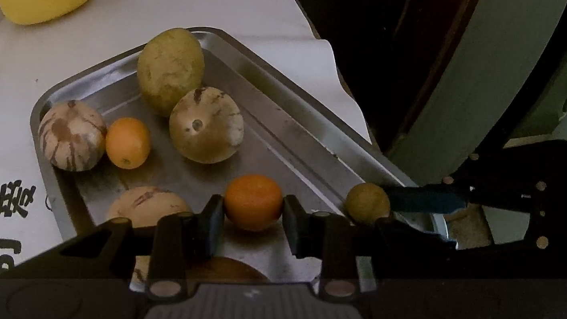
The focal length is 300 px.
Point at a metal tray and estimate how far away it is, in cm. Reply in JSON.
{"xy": [295, 142], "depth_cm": 22.2}
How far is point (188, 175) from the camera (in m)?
0.197
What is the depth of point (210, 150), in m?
0.185
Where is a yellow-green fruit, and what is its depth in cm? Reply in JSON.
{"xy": [170, 69], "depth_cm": 20.5}
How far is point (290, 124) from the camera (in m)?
0.233
